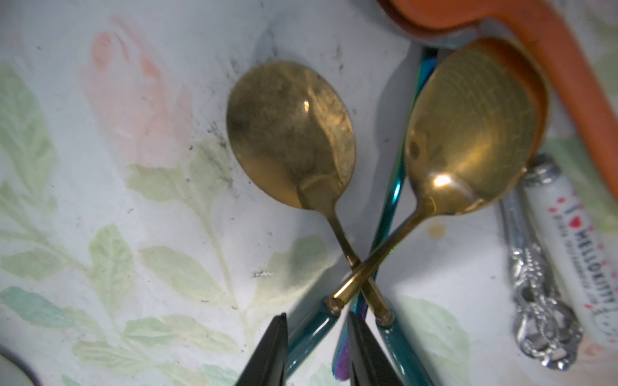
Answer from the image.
For the TCP to aim directly at the orange utensil located at (544,28), the required in-plane correction is 5.5 cm to the right and 9.8 cm up.
